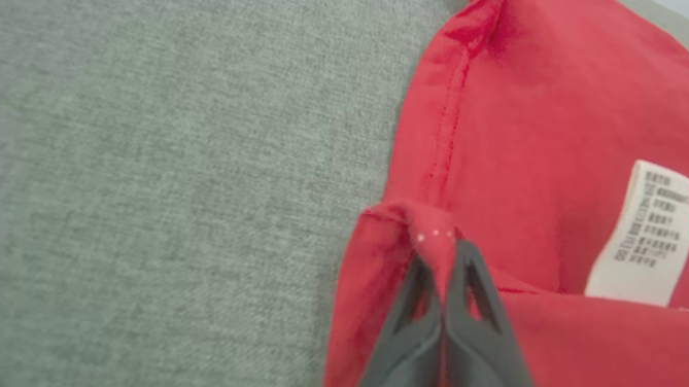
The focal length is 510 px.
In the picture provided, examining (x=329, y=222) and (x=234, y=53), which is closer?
(x=329, y=222)

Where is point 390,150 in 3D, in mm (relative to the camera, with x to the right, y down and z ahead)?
(13, -12, 140)

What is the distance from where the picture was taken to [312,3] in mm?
170

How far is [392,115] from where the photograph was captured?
0.485 feet

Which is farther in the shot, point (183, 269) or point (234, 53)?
point (234, 53)

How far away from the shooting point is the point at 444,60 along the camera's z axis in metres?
0.163

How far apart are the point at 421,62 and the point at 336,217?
6.4 cm

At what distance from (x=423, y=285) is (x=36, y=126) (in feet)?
0.295

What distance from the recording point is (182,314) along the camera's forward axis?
0.102 m

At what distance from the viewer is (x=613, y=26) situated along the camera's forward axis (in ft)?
0.621

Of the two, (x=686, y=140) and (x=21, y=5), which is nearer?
(x=21, y=5)

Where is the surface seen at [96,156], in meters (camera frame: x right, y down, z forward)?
(-0.052, -0.007, 0.118)

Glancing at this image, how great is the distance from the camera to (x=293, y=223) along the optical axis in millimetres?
119

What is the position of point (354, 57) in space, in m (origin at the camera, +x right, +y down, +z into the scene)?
(0.004, -0.042, 0.159)

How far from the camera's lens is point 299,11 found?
0.165 m

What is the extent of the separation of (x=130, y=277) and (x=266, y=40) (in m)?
0.080

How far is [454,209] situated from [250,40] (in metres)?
0.075

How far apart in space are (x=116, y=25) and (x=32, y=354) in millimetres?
86

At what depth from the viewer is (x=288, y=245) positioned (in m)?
0.116

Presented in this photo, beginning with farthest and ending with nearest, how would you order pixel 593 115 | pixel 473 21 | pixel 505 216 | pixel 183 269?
pixel 473 21 > pixel 593 115 > pixel 505 216 > pixel 183 269

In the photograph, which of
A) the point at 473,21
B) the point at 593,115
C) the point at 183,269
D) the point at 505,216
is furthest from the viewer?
the point at 473,21

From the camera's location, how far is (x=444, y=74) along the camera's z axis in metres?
0.160

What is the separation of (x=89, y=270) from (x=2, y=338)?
18 mm
